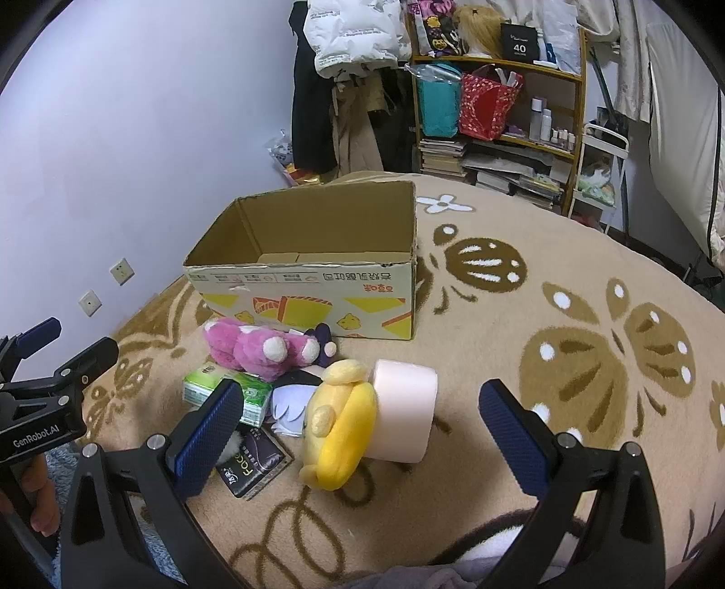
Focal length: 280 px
Q1. At which pixel can you see the pink plush, and how far away, in metres?
A1. (258, 346), 0.20m

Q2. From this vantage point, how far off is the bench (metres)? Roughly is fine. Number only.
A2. No bench in view

Q3. How far away from the viewer does the pale pink roll sit (metres)? Roughly is fine. Number only.
A3. 0.19

Q4. Given 0.1m, is the green tissue pack nearer the camera than that?
A4. No

